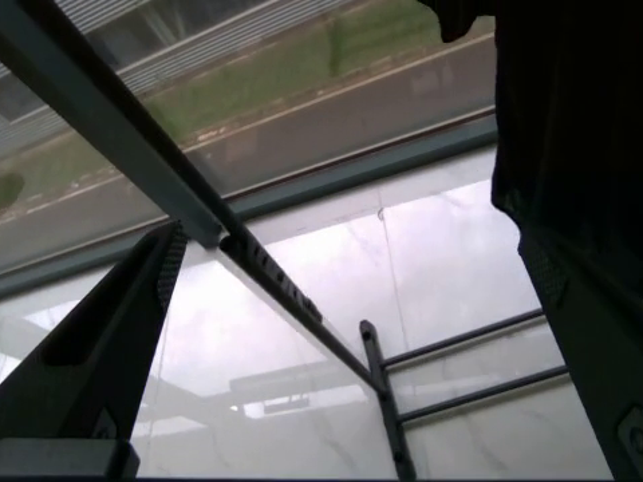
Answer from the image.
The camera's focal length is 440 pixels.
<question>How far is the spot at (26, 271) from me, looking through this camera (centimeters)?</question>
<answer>175.3 centimeters from the camera.</answer>
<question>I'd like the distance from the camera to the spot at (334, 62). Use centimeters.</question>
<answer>Depth: 118.5 centimeters.</answer>
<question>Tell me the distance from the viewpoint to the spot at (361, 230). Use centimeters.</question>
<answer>It's 140.2 centimeters away.</answer>
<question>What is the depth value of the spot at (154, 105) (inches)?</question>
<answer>Approximately 48.3 inches.</answer>
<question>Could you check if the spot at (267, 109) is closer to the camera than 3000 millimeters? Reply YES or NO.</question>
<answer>YES</answer>
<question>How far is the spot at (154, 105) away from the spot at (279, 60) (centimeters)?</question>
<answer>Just about 38.1 centimeters.</answer>
